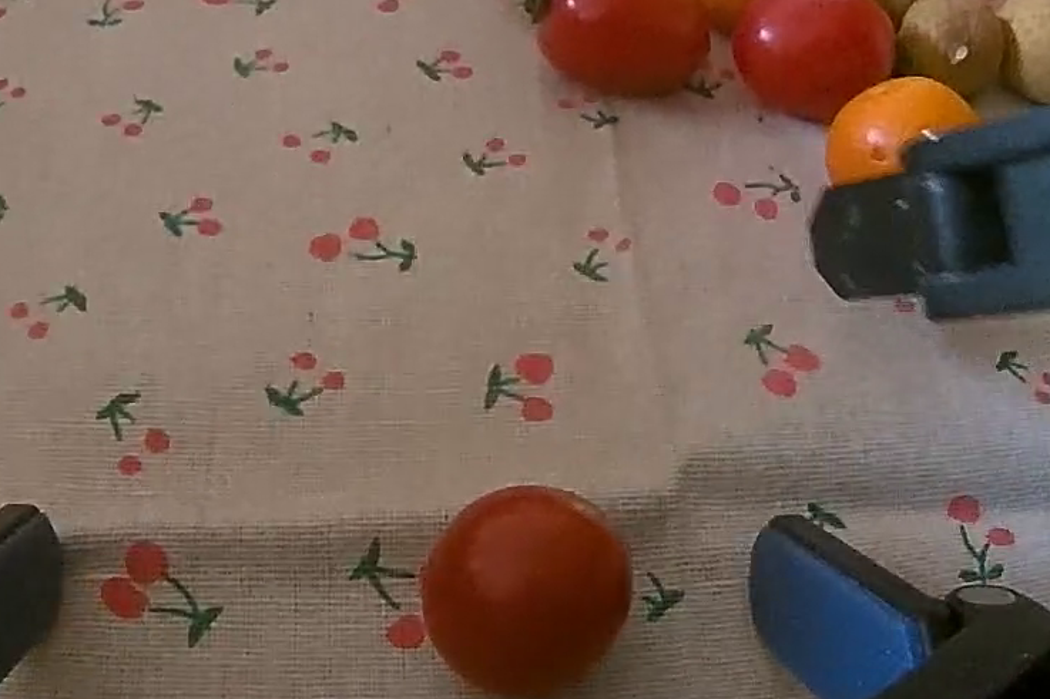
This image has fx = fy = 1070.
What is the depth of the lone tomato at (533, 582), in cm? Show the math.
Actual span ~ 2.9 cm
Edges: (453, 674), (597, 510)
Span in the image = sqrt((597 - 453)**2 + (674 - 510)**2) = 218 px
Depth = focal length * actual span / span in the image = 1070 * 2.9 / 218 = 14.2 cm
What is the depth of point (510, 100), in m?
0.226
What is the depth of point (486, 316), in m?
0.186
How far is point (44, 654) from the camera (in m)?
0.143
